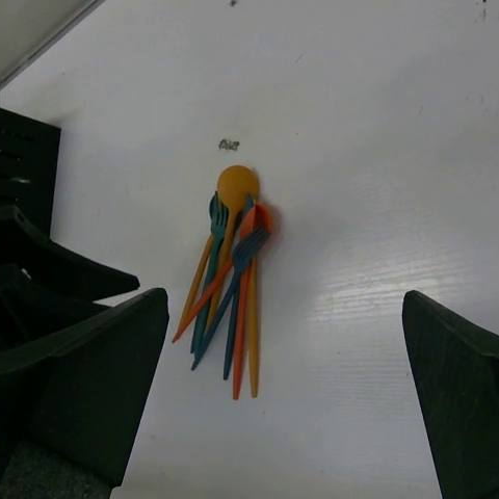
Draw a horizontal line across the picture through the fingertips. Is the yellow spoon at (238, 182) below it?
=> No.
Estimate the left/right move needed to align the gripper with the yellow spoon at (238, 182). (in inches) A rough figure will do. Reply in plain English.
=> Measured left/right from the fingertips, the yellow spoon at (238, 182) sits 2 inches left.
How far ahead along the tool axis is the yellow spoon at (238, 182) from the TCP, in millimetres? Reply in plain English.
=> The approach-axis offset between the TCP and the yellow spoon at (238, 182) is 221 millimetres.
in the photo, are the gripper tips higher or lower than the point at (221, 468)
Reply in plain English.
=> The gripper tips are higher in the photo.
